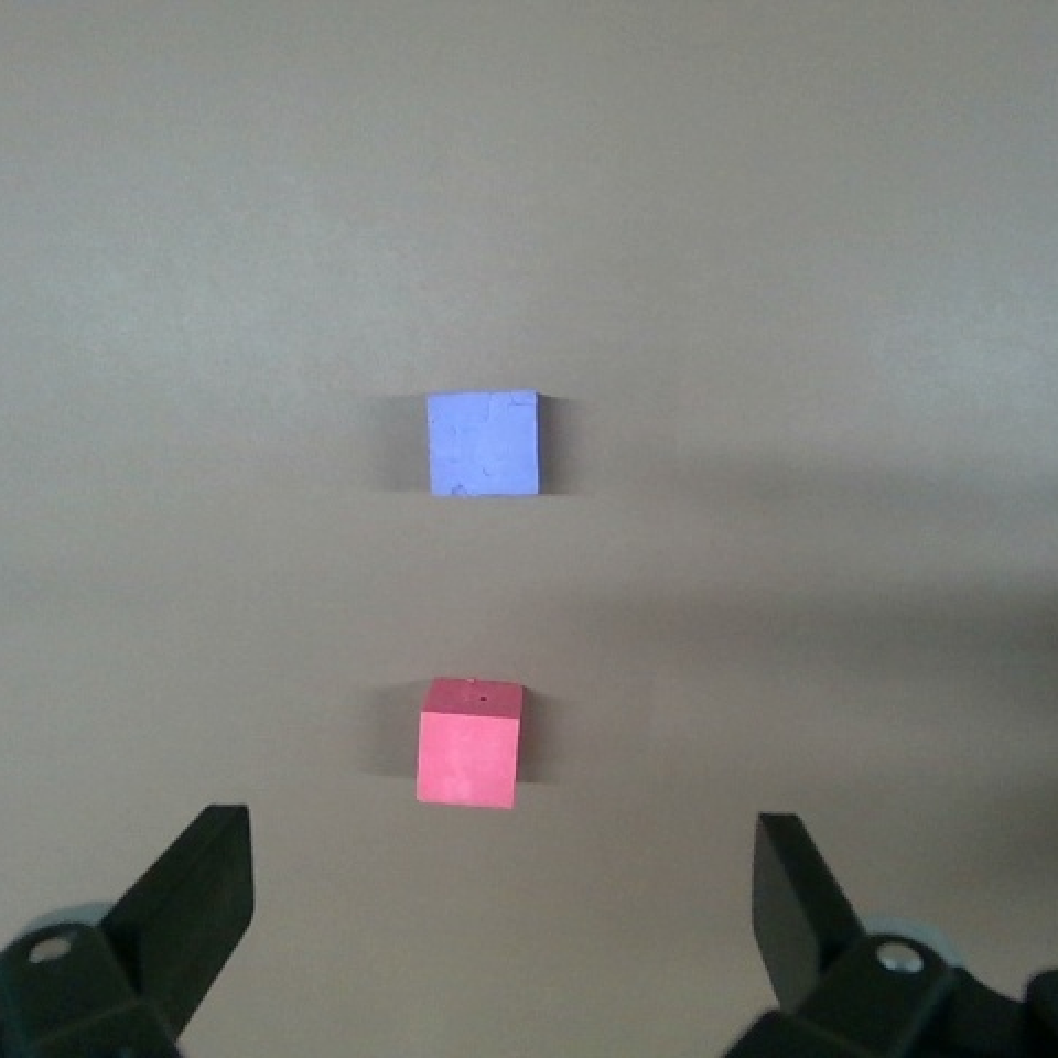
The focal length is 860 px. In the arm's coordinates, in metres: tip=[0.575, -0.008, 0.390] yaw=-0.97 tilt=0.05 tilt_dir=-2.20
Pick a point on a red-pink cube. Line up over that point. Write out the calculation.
Red-pink cube: at (468, 743)
Going straight down, the gripper lands at: (533, 554)
Offset right in the picture ≈ -0.041 m
Offset up in the picture ≈ -0.108 m
Picture right, in the arm's axes = (cos(yaw), sin(yaw)) = (cos(-0.97), sin(-0.97)) = (0.565, -0.825)
Picture up, in the arm's axes = (-sin(yaw), cos(yaw)) = (0.825, 0.565)
Move = offset right × picture right + offset up × picture up = -0.041 × (0.565, -0.825) + (-0.108) × (0.825, 0.565) = (-0.112, -0.027) m
Target = tip + move = (0.575, -0.008) + (-0.112, -0.027) = (0.463, -0.035) m
Length of the move = √((-0.112)² + (-0.027)²) = 0.115 m
Lined up already (within 0.02 m)? 0.115 ≥ 0.02, so no
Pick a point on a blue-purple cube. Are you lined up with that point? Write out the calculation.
Blue-purple cube: at (481, 441)
Going straight down, the gripper lands at: (533, 554)
Offset right in the picture ≈ -0.027 m
Offset up in the picture ≈ 0.074 m
Picture right, in the arm's axes = (cos(yaw), sin(yaw)) = (cos(-0.97), sin(-0.97)) = (0.565, -0.825)
Picture up, in the arm's axes = (-sin(yaw), cos(yaw)) = (0.825, 0.565)
Move = offset right × picture right + offset up × picture up = -0.027 × (0.565, -0.825) + 0.074 × (0.825, 0.565) = (0.046, 0.064) m
Target = tip + move = (0.575, -0.008) + (0.046, 0.064) = (0.621, 0.056) m
Length of the move = √(0.046² + 0.064²) = 0.079 m
Lined up (within 0.02 m)? 0.079 ≥ 0.02, so no
